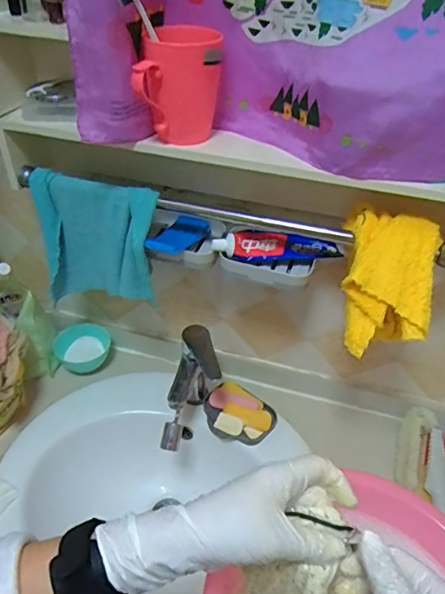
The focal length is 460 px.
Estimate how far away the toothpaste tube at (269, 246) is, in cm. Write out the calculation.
Opposite edges: (211, 246), (337, 246)
True size ≈ 17.1 cm
Apparent size = 337 − 211 = 126 px
Depth = focal length × true size ÷ apparent size = 460 × 17.1 ÷ 126 = 62.4 cm
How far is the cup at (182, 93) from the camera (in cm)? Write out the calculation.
Opposite edges: (177, 25), (178, 146)
True size ≈ 13.4 cm
Apparent size = √((178 − 177)² + (146 − 25)²) = 121 px
Depth = focal length × true size ÷ apparent size = 460 × 13.4 ÷ 121 = 50.9 cm
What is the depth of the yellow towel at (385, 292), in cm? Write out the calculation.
Opposite edges: (368, 208), (359, 359)
True size ≈ 17.7 cm
Apparent size = √((368 − 359)² + (359 − 208)²) = 151 px
Depth = focal length × true size ÷ apparent size = 460 × 17.7 ÷ 151 = 53.9 cm
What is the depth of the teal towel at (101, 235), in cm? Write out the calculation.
Opposite edges: (54, 171), (54, 301)
True size ≈ 18.8 cm
Apparent size = 301 − 171 = 130 px
Depth = focal length × true size ÷ apparent size = 460 × 18.8 ÷ 130 = 66.5 cm
